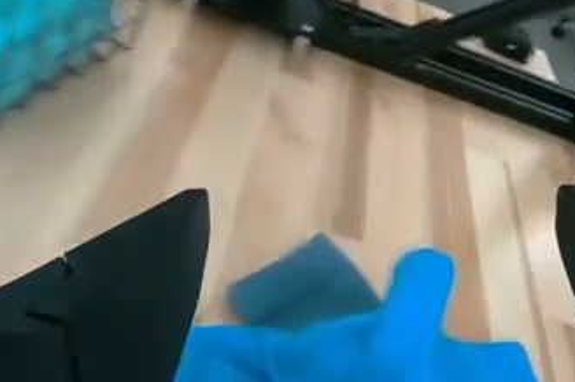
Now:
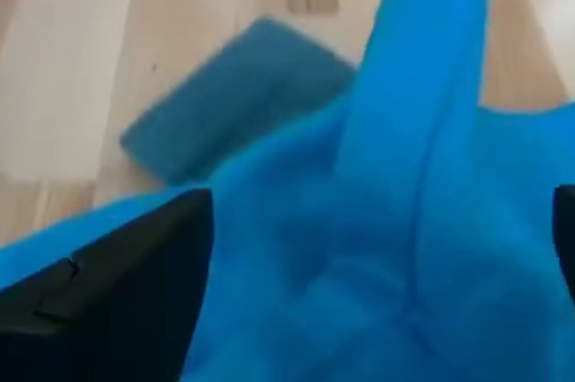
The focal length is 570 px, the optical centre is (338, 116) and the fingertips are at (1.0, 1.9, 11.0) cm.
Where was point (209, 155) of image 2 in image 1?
[276, 313]
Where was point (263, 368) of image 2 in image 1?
out of view
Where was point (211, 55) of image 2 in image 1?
[287, 251]
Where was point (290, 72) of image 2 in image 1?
[330, 275]
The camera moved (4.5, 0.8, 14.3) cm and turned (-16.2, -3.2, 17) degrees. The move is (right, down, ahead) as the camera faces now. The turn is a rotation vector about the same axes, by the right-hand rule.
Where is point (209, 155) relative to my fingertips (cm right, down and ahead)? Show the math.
Match in image 1: (276, 313)
Lens distortion: small
Without the rotation = (276, 313) rotated by (16.2, 3.2, -17) degrees = (344, 151)
Parallax in x = 344 - 209 = 135 px
Pixels from centre = 344 - 338 = 6 px
Depth = (focal length * move right - pixels from centre * move ahead) / parallax = (570 * 4.5 - 6 * 14.3) / 135 = (2565 - 85.8) / 135 = 2479.2 / 135 = 18.4 cm
Right of the camera = (x - centre x) * depth / focal length = (209 - 338) * 18.4 / 570 = -4.2 cm
Down from the camera = (y - centre y) * depth / focal length = (155 - 116) * 18.4 / 570 = 1.3 cm
From the fingertips = (right, down, depth) - fingertips = (-4.2, 1.3, 18.4) - (1.0, 1.9, 11.0) = (-5.2, -0.6, 7.4) cm
Is that point where the fingertips would close? no
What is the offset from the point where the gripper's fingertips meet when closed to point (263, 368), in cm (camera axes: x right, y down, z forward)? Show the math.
Match in image 1: out of view, so can't triangulate
Depth by eye: about 11.0 cm
Right of the camera = (x - centre x) * depth / focal length = (263 - 338) * 11.0 / 570 = -1.4 cm
Down from the camera = (y - centre y) * depth / focal length = (368 - 116) * 11.0 / 570 = 4.9 cm
From the fingertips = (right, down, depth) - fingertips = (-1.4, 4.9, 11.0) - (1.0, 1.9, 11.0) = (-2.4, 3.0, 0.0) cm
Is that point where the fingertips would close? no
